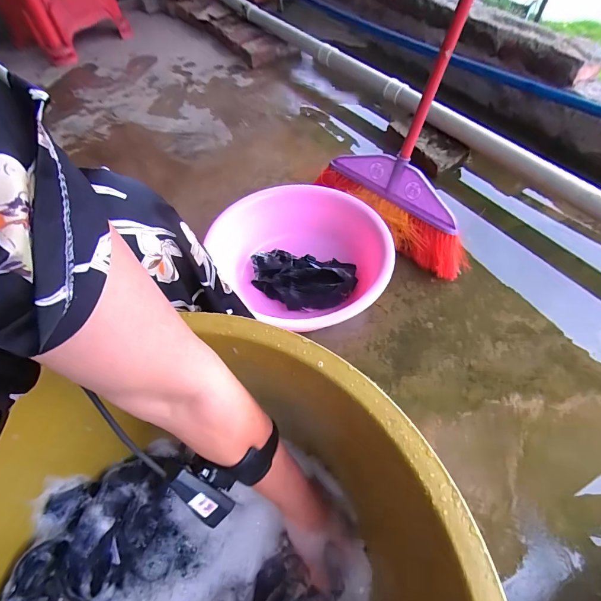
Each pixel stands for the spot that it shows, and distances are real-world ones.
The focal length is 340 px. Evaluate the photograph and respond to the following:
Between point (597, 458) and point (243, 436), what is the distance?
0.581 m

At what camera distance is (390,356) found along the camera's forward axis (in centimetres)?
63.7

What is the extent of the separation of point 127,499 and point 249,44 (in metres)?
1.417

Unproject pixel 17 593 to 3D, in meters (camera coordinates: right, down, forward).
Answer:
(-0.280, 0.290, 0.323)

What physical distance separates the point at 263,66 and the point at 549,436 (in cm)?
135.8

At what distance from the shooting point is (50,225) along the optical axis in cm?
15.4

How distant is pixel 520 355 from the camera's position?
2.051 feet

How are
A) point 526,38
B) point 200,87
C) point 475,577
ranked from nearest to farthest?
1. point 475,577
2. point 526,38
3. point 200,87

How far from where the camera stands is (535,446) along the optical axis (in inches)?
21.20

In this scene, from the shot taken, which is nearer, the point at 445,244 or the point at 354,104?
the point at 445,244

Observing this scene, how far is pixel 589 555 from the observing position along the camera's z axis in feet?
1.494

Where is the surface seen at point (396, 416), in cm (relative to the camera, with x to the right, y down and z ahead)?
(7.6, 9.2, 26.3)

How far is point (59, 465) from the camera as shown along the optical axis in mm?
378

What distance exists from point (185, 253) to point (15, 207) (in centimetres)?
18.1

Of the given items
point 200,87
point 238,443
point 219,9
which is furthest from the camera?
point 219,9

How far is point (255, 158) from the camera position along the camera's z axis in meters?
0.992

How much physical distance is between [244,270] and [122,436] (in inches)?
19.41

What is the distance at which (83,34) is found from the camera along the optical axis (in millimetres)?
1403

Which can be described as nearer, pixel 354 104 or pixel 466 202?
pixel 466 202

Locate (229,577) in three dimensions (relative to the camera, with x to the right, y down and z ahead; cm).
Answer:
(-8.6, 33.4, 39.5)

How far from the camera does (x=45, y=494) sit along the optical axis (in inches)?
14.45

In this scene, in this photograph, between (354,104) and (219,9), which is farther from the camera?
(219,9)

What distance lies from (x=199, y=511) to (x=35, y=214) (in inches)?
10.75
